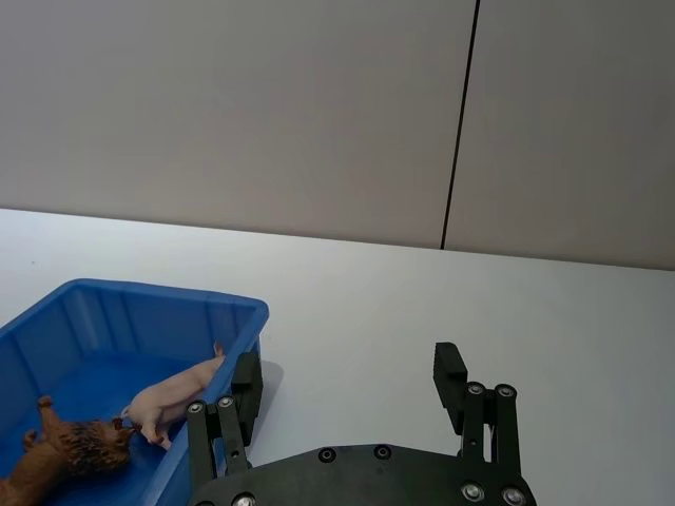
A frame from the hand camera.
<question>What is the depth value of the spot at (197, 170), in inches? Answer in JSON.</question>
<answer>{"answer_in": 22.7}</answer>
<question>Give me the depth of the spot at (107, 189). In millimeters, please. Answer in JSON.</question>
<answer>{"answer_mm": 613}</answer>
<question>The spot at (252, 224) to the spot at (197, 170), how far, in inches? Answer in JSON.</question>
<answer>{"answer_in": 4.2}</answer>
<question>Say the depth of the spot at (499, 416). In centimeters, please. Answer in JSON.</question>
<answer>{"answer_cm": 14.3}</answer>
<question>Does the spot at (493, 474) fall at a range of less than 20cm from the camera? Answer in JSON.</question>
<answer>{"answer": true}</answer>
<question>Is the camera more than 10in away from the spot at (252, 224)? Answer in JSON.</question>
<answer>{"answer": true}</answer>
